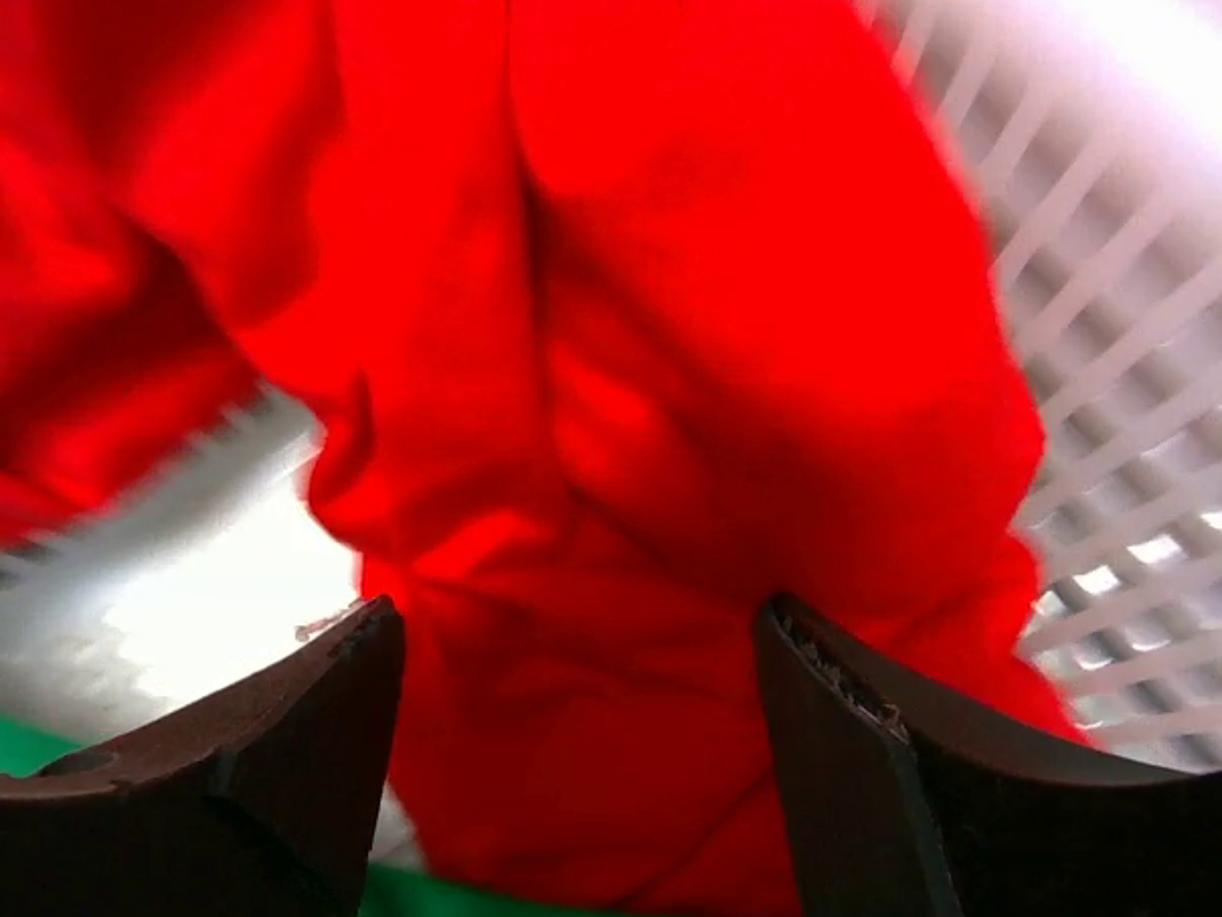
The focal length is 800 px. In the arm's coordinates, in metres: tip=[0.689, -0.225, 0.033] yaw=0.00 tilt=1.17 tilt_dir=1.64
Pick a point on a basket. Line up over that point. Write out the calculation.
Basket: at (1142, 466)
Where the gripper would land: (573, 616)
Error right in the picture ≈ 0.095 m
Error up in the picture ≈ 0.018 m
Picture right, in the arm's axes = (cos(yaw), sin(yaw)) = (cos(0.00), sin(0.00)) = (1.000, 0.000)
Picture up, in the arm's axes = (-sin(yaw), cos(yaw)) = (0.000, 1.000)
Move = error right × picture right + error up × picture up = 0.095 × (1.000, 0.000) + 0.018 × (0.000, 1.000) = (0.095, 0.018) m
Goal = tip + move = (0.689, -0.225) + (0.095, 0.018) = (0.784, -0.207) m
Length of the move = √(0.095² + 0.018²) = 0.097 m
Lined up already (within 0.02 m)? 0.097 ≥ 0.02, so no
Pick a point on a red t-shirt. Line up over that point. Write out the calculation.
Red t-shirt: at (656, 365)
Where the gripper would land: (573, 616)
Error right in the picture ≈ 0.020 m
Error up in the picture ≈ 0.023 m
Picture right, in the arm's axes = (cos(yaw), sin(yaw)) = (cos(0.00), sin(0.00)) = (1.000, 0.000)
Picture up, in the arm's axes = (-sin(yaw), cos(yaw)) = (0.000, 1.000)
Move = error right × picture right + error up × picture up = 0.020 × (1.000, 0.000) + 0.023 × (0.000, 1.000) = (0.020, 0.023) m
Goal = tip + move = (0.689, -0.225) + (0.020, 0.023) = (0.709, -0.202) m
Length of the move = √(0.020² + 0.023²) = 0.030 m
Lined up already (within 0.02 m)? 0.030 ≥ 0.02, so no
